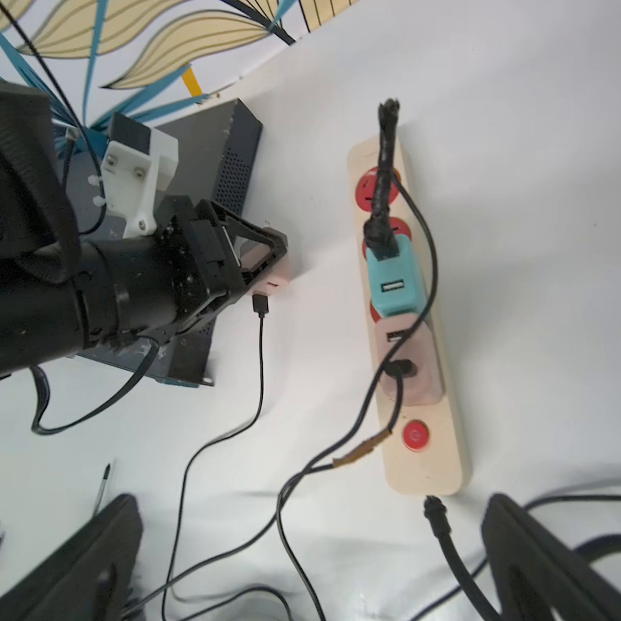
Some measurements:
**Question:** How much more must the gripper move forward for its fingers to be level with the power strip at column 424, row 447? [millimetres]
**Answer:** Something like 93 mm.

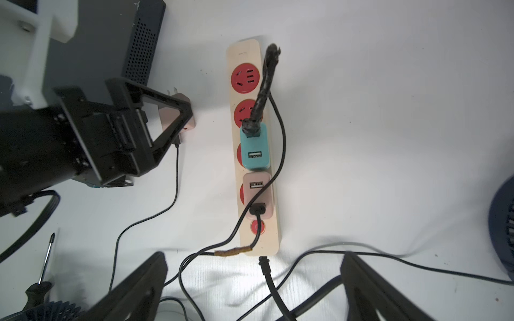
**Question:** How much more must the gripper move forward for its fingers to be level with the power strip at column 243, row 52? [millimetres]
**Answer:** Something like 203 mm.

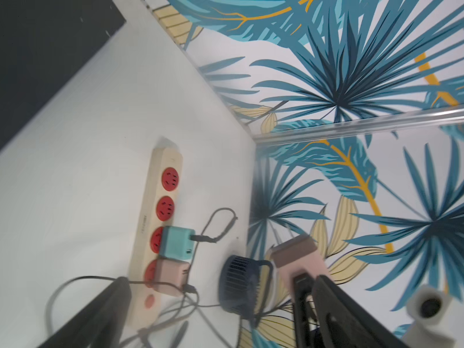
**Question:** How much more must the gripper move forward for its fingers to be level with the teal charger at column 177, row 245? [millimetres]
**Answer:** Something like 145 mm.

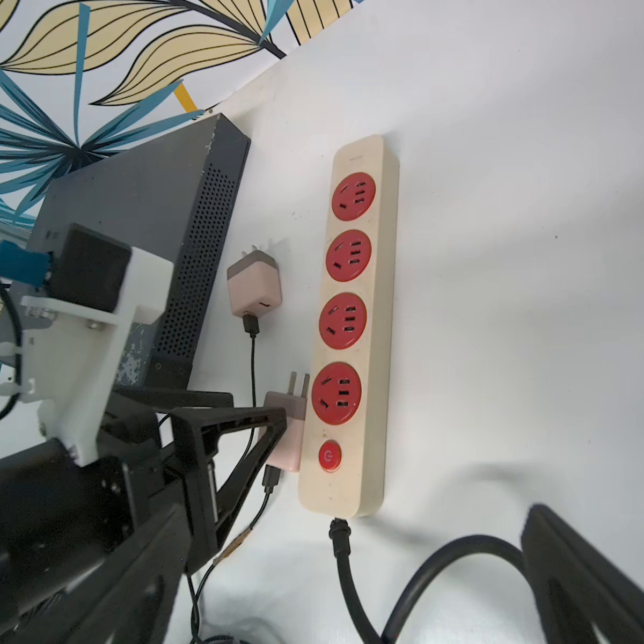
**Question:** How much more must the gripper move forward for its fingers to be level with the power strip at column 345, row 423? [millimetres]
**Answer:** Something like 109 mm.

